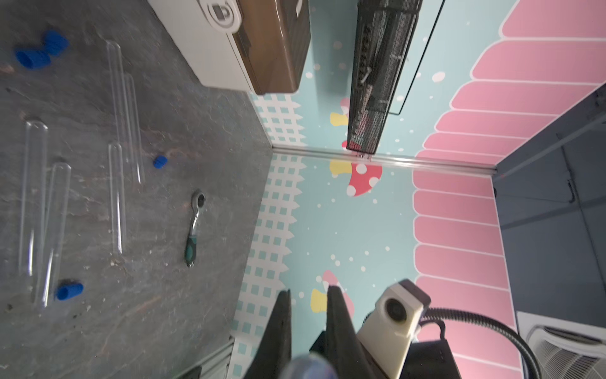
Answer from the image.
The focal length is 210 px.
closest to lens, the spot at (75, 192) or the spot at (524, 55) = The spot at (75, 192)
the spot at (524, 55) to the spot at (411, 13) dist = 430 millimeters
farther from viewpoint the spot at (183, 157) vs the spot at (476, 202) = The spot at (476, 202)
